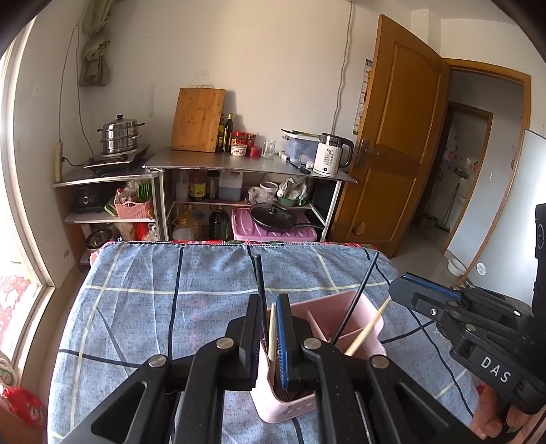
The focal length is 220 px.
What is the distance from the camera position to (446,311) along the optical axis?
93 mm

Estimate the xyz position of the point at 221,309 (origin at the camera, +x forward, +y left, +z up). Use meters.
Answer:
(0.355, 0.091, -0.150)

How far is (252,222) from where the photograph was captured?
1419mm

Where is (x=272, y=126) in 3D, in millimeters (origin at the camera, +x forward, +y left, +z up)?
(1452, 0, 675)

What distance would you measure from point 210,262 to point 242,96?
1.269 metres

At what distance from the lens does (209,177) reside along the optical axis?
1.413m

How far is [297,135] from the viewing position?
1.294 metres

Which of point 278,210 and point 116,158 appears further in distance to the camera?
point 278,210

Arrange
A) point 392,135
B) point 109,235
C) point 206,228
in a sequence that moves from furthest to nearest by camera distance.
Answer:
point 206,228 → point 392,135 → point 109,235

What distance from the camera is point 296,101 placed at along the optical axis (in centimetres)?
139.2

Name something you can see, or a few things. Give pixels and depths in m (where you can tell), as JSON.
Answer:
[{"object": "wooden chopstick", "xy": [368, 328]}, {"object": "brown door", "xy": [399, 129], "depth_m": 1.250}, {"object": "pale chopstick", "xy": [272, 332]}, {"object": "black lidded pan", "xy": [273, 215], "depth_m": 1.378}, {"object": "desk", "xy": [149, 280], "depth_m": 0.379}, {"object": "wooden cutting board", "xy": [199, 118], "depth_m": 1.265}]

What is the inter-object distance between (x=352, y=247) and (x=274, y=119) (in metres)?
1.173

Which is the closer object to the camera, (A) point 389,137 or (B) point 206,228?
(A) point 389,137

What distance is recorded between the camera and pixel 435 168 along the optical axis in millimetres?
2533

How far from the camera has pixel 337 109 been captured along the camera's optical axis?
4.833 ft

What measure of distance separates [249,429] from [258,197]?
1396mm

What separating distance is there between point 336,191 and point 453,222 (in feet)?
10.575

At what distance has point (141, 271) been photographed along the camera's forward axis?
0.392 meters
